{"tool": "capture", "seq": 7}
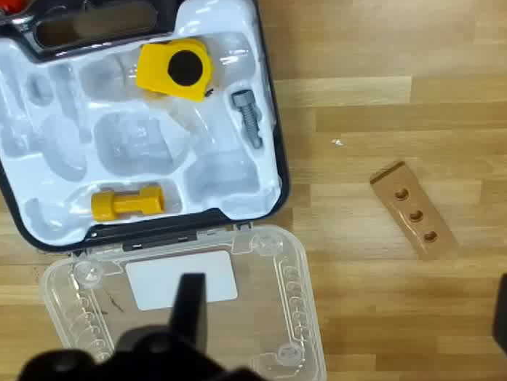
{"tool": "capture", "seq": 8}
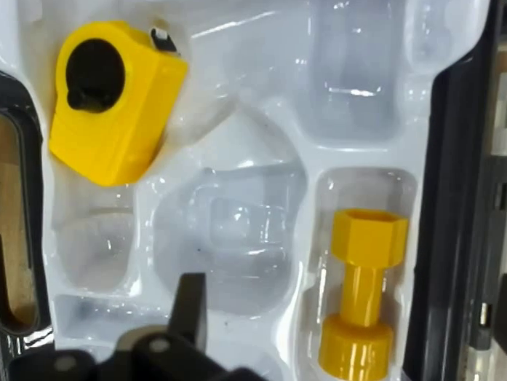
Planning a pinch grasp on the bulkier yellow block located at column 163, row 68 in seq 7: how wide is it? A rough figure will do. 66 mm
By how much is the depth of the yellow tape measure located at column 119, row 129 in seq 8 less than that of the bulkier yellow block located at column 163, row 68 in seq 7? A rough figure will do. 250 mm
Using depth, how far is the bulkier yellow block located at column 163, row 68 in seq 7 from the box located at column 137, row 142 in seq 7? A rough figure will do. 83 mm
